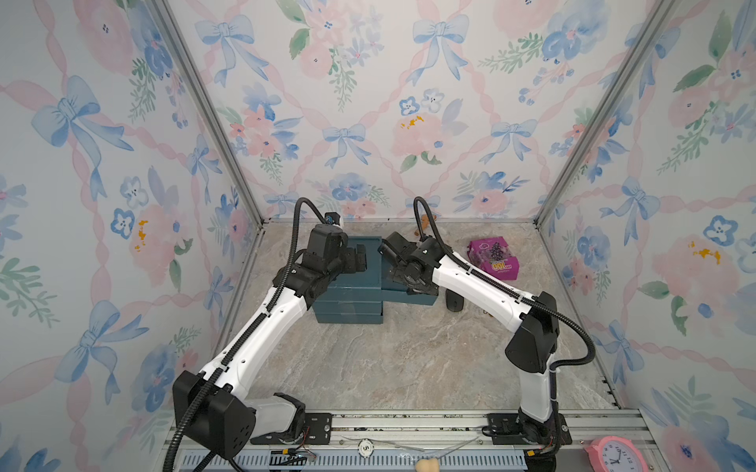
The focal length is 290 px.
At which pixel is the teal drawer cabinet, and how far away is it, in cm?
(352, 299), 81.9 cm
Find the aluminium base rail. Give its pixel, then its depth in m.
(462, 433), 0.765 m
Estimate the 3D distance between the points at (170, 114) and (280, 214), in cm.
54.7
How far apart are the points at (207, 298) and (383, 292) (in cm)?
56.6
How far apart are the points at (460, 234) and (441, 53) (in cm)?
63.4
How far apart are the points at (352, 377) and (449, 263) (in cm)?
48.9
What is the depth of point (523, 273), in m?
1.070
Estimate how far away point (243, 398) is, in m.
0.423
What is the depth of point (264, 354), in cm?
45.9
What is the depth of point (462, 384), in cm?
83.5
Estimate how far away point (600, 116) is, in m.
0.893
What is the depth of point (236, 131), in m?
0.964
